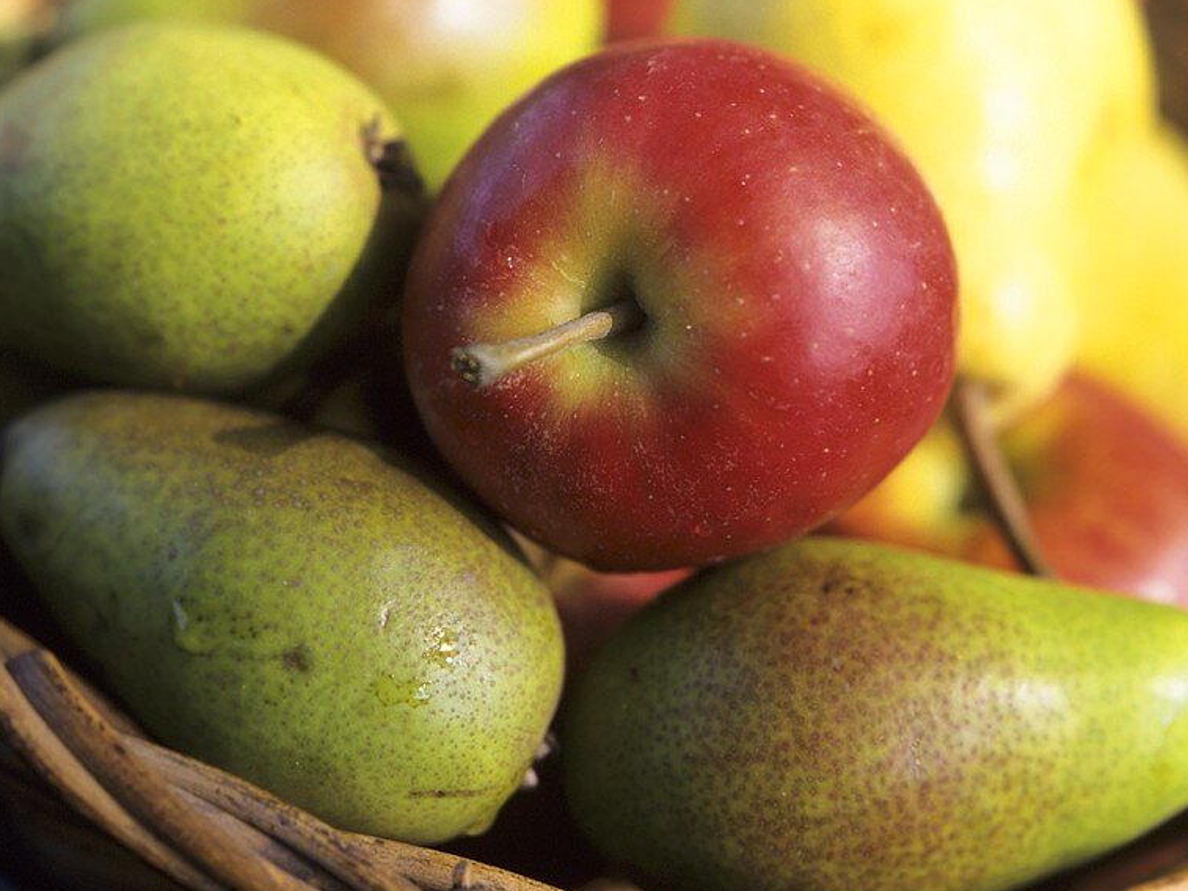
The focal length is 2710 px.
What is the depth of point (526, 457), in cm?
32.8
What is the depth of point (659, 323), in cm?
32.5
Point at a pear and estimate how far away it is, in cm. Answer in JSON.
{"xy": [948, 52], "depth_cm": 40.1}
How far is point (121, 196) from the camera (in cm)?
34.7
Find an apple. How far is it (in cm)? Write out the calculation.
Location: (677, 305)
Edges: (418, 408), (931, 201)
Size in pixels = √((931 − 418)² + (408 − 201)²) = 553 px
Physical size ≈ 6.7 cm
Distance = focal length × physical size ÷ size in pixels = 2710 × 6.7 ÷ 553 = 32.8 cm
